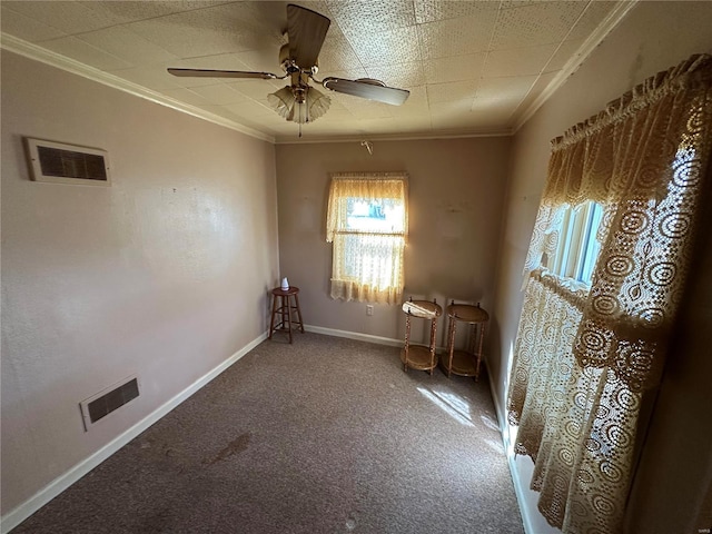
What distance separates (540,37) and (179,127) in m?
2.36

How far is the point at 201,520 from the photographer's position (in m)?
1.46

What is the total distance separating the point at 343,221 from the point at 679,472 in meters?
2.88

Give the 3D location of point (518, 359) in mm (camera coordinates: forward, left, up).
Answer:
(1552, -917, -523)

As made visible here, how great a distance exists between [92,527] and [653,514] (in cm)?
236

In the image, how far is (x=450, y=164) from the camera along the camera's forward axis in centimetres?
280

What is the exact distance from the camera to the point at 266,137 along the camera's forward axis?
10.2 ft

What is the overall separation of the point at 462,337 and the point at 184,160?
3.17m

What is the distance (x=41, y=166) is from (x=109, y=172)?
0.31 m

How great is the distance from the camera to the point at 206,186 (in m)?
2.43

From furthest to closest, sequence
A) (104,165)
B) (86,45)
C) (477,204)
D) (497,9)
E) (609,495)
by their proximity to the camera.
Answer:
(477,204) > (104,165) > (86,45) > (497,9) > (609,495)

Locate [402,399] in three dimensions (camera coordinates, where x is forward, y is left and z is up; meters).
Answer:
(2.44, -0.41, -1.18)

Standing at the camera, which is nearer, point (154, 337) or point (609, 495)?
point (609, 495)

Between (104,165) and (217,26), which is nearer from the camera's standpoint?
(217,26)

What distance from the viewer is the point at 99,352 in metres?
1.74

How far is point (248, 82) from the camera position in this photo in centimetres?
170

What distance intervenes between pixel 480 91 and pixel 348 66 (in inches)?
35.2

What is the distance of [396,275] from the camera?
312 centimetres

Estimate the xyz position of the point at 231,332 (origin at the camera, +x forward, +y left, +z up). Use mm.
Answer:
(2910, 1310, -687)

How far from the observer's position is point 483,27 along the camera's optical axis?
1.12 meters

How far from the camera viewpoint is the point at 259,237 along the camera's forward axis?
3.21 m

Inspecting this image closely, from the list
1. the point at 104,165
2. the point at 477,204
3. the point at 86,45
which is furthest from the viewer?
the point at 477,204

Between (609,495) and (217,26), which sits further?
(217,26)
